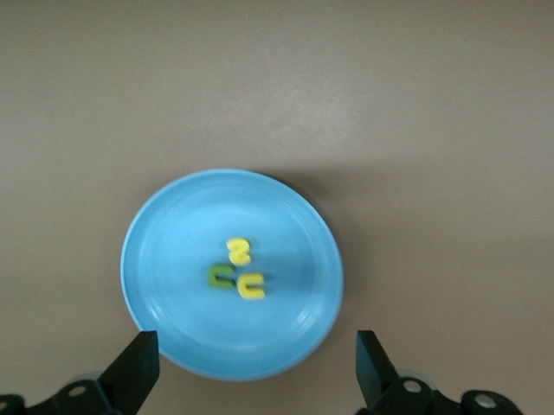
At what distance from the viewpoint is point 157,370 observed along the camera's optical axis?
0.491 ft

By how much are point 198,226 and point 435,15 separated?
268 millimetres

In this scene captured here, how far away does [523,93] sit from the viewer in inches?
11.04

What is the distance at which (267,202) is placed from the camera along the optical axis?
0.963 feet

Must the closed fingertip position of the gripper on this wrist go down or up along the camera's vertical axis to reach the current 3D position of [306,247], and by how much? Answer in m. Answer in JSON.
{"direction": "up", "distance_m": 0.030}

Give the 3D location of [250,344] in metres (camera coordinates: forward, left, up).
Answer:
(0.322, 0.028, -0.128)

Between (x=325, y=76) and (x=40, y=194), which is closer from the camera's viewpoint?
(x=325, y=76)

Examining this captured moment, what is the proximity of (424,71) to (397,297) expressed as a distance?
0.205 metres

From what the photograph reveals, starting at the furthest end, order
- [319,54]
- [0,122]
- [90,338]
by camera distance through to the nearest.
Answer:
[90,338] > [0,122] > [319,54]

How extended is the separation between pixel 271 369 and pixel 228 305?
71 millimetres

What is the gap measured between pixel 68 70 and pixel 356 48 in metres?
0.249

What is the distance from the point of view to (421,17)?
27.2 centimetres

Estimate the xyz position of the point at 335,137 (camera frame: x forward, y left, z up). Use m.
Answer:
(0.293, -0.049, 0.064)

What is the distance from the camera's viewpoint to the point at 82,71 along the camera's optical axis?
11.42 inches

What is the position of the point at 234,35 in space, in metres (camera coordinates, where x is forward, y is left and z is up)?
(0.280, 0.038, 0.148)

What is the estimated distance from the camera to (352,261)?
31.4cm

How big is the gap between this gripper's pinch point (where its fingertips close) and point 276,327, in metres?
0.163

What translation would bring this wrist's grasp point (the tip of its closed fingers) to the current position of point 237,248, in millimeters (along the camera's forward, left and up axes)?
(140, 28, 29)

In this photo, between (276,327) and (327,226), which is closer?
(327,226)

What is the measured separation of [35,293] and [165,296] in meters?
0.138

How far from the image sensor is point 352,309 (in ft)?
1.059

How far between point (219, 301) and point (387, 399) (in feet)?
0.781

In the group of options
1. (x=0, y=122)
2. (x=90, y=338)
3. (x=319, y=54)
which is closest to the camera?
(x=319, y=54)

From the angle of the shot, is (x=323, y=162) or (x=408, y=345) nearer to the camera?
(x=323, y=162)

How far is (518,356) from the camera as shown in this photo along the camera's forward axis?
0.326m

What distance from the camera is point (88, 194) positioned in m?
0.311

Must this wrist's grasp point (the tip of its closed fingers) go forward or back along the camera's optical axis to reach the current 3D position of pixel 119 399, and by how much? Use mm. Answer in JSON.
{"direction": "back", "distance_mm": 50}
